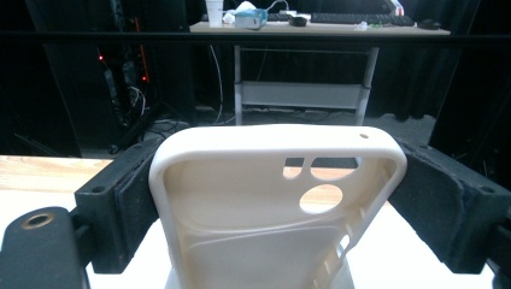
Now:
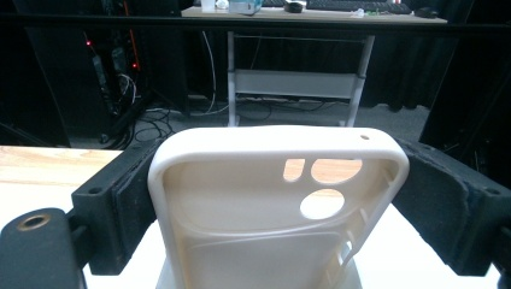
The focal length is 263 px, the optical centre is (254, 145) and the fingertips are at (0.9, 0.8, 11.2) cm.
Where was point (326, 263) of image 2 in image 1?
[324, 255]
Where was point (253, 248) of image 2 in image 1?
[253, 244]
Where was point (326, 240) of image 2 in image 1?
[324, 233]
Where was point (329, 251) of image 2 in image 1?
[327, 244]
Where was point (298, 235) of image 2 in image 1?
[296, 229]
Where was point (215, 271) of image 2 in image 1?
[215, 269]
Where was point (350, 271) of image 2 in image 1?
[343, 269]
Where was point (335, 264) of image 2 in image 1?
[334, 256]
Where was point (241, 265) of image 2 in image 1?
[243, 262]
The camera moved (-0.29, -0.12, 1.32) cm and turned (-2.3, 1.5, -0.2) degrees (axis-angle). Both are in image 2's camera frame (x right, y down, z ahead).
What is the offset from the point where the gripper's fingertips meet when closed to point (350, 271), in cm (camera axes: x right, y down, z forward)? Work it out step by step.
Match in image 1: (343, 269)
Lens distortion: small, but the shift is too small to rely on once the turn is undone
Depth by eye ≈ 11.6 cm
Right of the camera = (x - centre x) × depth / focal length = (350 - 254) × 11.6 / 263 = 4.2 cm
Down from the camera = (y - centre y) × depth / focal length = (271 - 145) × 11.6 / 263 = 5.6 cm
From the fingertips = (right, down, depth) - fingertips = (4.2, 5.6, 11.6) - (0.9, 0.8, 11.2) = (3.3, 4.8, 0.4) cm
Would the fingertips close on that exact spot? no
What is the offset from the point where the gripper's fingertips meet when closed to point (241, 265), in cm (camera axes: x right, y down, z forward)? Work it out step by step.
Match in image 1: (243, 262)
Lens distortion: small
Corrected for the turn = (243, 262) rotated by (2.3, -1.5, 0.2) degrees = (236, 250)
Shift in y = 250 - 265 = -15 px
Pixels from centre = 250 - 145 = 105 px
Depth = (focal length × move down - pixels from centre × move ahead) / shift = (263 × (-0.12) - 105 × 1.32) / (-15) = (-31.56 - 138.6) / (-15) = -170.16 / (-15) = 11.3 cm
Right of the camera = (x - centre x) × depth / focal length = (241 - 254) × 11.3 / 263 = -0.6 cm
Down from the camera = (y - centre y) × depth / focal length = (265 - 145) × 11.3 / 263 = 5.2 cm
From the fingertips = (right, down, depth) - fingertips = (-0.6, 5.2, 11.3) - (0.9, 0.8, 11.2) = (-1.5, 4.4, 0.1) cm
Would the fingertips close on that exact spot? no
